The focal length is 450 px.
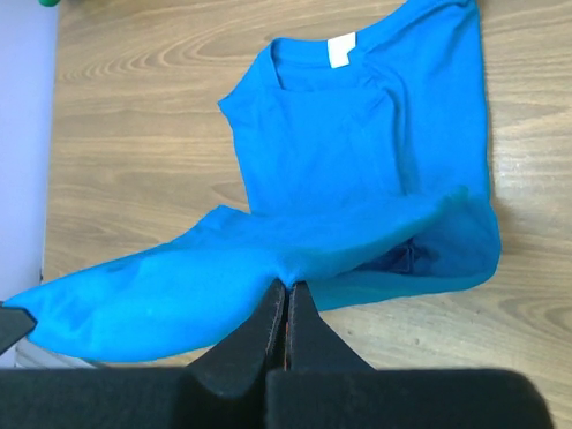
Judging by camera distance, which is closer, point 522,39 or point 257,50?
point 522,39

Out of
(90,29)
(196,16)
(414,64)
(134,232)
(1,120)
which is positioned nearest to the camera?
(414,64)

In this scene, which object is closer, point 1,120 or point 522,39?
point 522,39

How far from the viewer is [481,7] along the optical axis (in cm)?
32.0

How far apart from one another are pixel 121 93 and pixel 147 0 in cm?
11.5

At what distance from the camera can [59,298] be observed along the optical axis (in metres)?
0.25

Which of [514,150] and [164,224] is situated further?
[164,224]

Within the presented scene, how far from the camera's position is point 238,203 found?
0.46 metres

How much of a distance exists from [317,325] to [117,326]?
0.454 feet

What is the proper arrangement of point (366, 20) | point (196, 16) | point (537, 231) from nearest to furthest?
point (537, 231) < point (366, 20) < point (196, 16)

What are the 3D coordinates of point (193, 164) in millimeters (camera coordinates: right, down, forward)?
(-100, -54, 499)

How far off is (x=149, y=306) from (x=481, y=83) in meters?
0.26

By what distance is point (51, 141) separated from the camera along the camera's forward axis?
69.0cm

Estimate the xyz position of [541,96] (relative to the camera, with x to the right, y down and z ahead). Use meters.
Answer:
(0.171, -0.079, 0.295)

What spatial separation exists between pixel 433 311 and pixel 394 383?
32.6 centimetres

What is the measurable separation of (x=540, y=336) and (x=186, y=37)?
450 millimetres

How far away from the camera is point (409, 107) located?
0.34m

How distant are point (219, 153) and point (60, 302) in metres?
0.26

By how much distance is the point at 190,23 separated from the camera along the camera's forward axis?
0.51m

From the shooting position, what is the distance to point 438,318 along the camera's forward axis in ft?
1.09

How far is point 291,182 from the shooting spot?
0.41 m

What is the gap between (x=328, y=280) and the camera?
161mm

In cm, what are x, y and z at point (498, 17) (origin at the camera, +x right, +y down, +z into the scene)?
(14.9, -13.8, 31.3)
